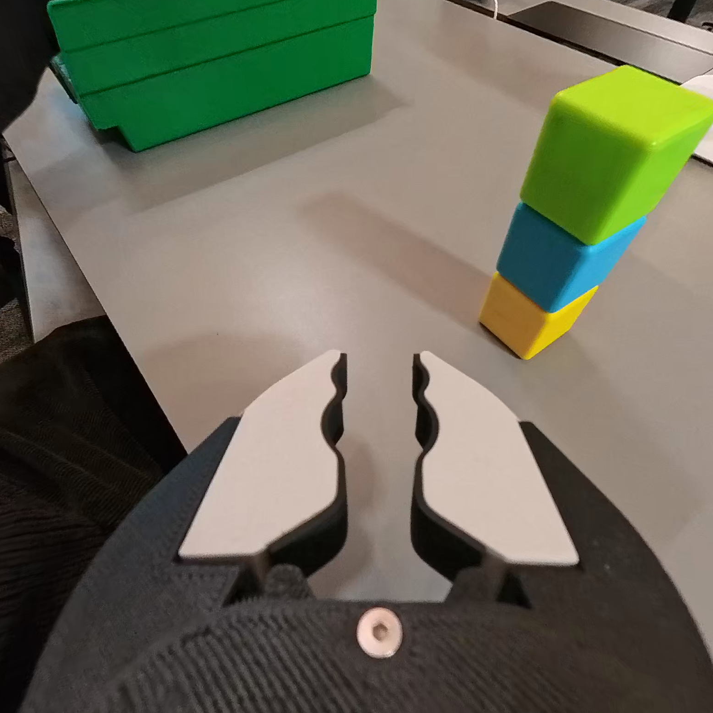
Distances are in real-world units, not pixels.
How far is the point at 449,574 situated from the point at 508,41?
24.31 inches

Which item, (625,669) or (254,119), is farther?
(254,119)

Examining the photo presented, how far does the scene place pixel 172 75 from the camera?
13.03 inches

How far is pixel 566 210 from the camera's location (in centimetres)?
14.7

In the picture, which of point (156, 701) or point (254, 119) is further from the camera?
point (254, 119)

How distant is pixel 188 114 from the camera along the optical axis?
1.178 feet

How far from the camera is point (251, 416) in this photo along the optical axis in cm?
9.7

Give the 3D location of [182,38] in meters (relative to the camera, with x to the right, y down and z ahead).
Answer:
(-0.134, -0.246, 0.316)

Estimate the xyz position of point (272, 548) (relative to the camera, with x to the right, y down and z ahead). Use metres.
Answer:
(-0.014, 0.034, 0.064)

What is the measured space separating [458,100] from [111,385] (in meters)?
0.43

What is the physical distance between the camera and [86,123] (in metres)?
0.40

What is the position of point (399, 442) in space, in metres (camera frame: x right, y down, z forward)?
(0.024, 0.047, 0.194)

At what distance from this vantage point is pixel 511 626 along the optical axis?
4.8cm

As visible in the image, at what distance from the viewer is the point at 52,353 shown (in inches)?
13.12

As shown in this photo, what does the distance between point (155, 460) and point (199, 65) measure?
32.5 cm

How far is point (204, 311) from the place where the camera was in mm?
253

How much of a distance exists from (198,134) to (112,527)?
347 mm

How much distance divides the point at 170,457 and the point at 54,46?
0.32 meters

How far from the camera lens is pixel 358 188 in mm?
320

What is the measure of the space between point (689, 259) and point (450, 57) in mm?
369
